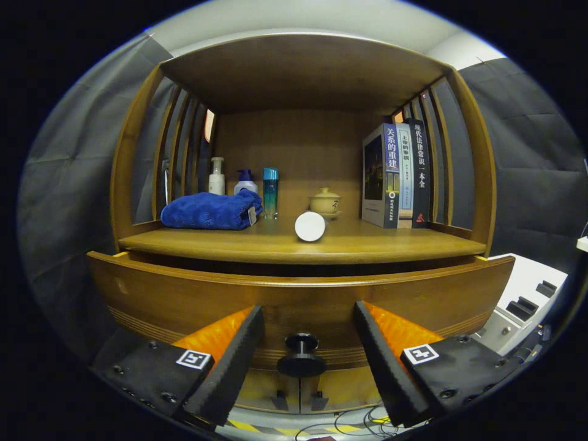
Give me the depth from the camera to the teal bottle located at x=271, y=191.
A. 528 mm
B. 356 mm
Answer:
A. 528 mm
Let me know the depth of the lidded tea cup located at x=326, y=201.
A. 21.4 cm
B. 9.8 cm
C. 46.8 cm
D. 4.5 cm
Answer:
C. 46.8 cm
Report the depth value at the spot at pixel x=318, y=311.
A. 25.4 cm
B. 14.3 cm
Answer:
B. 14.3 cm
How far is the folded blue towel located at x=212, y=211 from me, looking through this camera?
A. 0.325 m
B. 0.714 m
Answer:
A. 0.325 m
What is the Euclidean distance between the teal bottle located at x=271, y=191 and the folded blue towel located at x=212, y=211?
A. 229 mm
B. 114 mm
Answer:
A. 229 mm
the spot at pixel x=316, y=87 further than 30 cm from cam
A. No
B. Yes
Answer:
B. Yes
